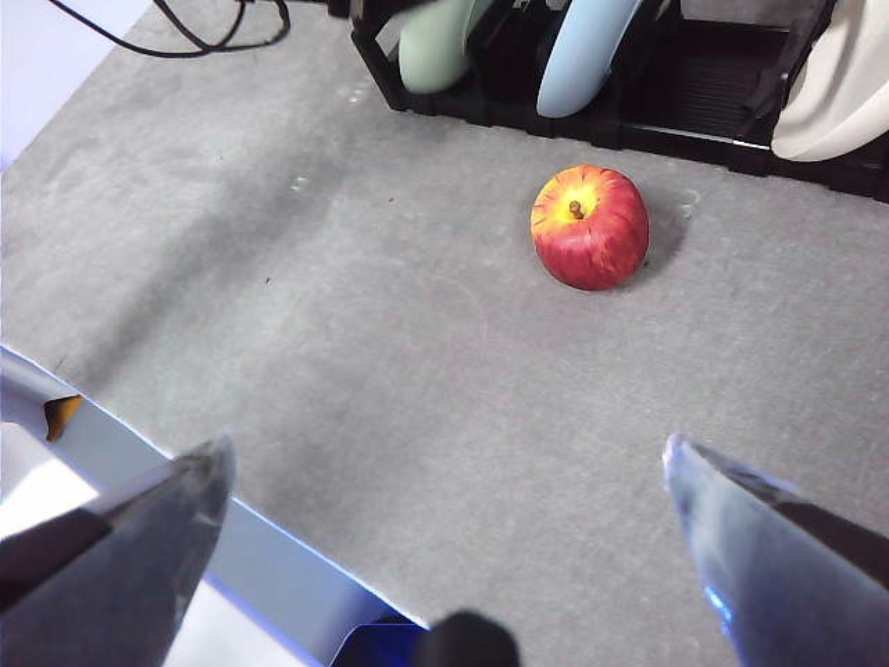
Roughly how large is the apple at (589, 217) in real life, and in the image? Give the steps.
True span ≈ 7.4 cm
Edge pixels: (589, 166), (589, 289)
Span in pixels = 289 - 166 = 123 px
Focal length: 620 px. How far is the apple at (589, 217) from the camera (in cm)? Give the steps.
Distance from the camera = focal length * true span / span in pixels = 620 * 7.4 / 123 = 37.3 cm
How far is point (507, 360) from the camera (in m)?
0.41
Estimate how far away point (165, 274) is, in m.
0.57
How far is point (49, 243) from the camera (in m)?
0.66
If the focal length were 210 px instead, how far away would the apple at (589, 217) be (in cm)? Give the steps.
Distance from the camera = focal length * true span / span in pixels = 210 * 7.4 / 123 = 12.6 cm
